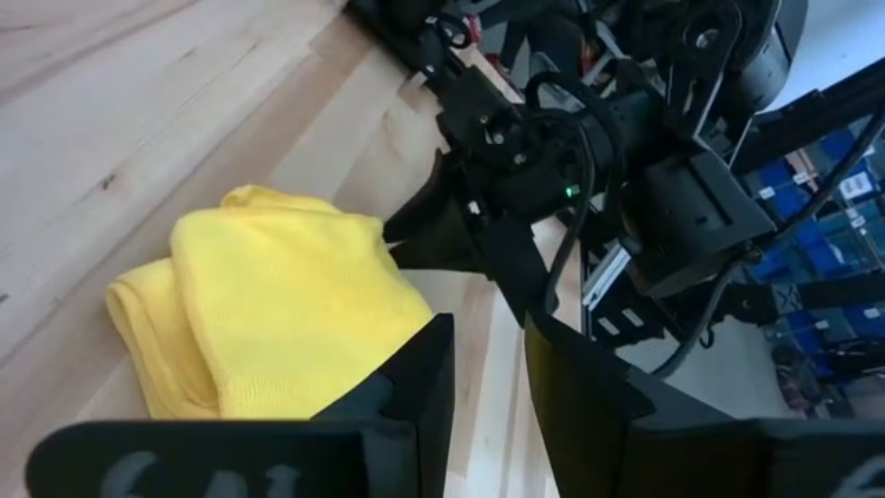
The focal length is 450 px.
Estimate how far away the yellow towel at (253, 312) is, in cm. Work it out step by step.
Physical size ~ 14.7 cm
Endpoints: (138, 377), (382, 241)
Size in the image = sqrt((382 - 138)**2 + (377 - 241)**2) = 279 px
Depth = focal length * physical size / size in the image = 450 * 14.7 / 279 = 23.7 cm
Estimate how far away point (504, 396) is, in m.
0.375
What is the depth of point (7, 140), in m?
0.205
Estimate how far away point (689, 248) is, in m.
0.233
